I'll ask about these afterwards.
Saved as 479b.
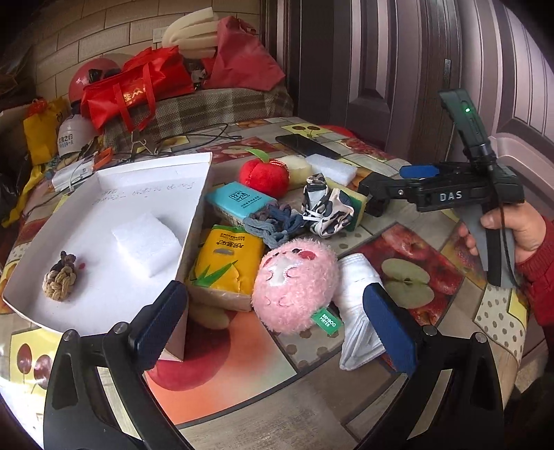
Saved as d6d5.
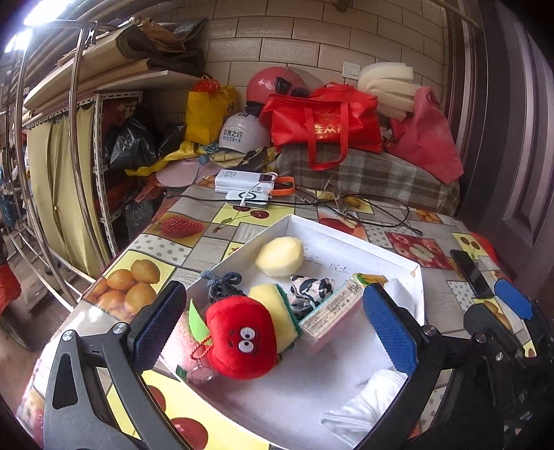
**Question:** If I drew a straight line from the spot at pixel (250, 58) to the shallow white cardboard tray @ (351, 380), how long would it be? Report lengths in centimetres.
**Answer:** 115.2 cm.

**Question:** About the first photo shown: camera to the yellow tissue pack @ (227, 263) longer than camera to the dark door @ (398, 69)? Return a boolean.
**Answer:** False

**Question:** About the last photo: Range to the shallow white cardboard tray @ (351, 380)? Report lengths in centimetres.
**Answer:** 16.3 cm.

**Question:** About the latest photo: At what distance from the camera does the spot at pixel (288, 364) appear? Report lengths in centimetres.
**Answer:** 18.2 cm.

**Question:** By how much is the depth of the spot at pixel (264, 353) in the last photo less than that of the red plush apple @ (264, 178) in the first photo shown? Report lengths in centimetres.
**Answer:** 13.2 cm.

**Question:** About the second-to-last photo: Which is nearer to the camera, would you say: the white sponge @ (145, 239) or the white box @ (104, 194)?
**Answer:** The white sponge.

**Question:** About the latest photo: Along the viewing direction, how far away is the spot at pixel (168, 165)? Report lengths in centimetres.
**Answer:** 79.8 cm.

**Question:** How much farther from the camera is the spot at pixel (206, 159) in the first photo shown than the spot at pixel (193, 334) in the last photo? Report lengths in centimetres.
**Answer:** 17.7 cm.

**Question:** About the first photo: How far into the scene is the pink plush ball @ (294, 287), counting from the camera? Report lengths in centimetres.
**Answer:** 12.6 cm.

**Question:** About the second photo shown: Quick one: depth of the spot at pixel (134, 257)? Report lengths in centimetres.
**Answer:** 27.6 cm.

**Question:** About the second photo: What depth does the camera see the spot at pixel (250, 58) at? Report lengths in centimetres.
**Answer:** 77.8 cm.

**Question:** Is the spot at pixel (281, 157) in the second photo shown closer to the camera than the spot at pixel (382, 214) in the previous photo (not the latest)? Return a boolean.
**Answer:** False

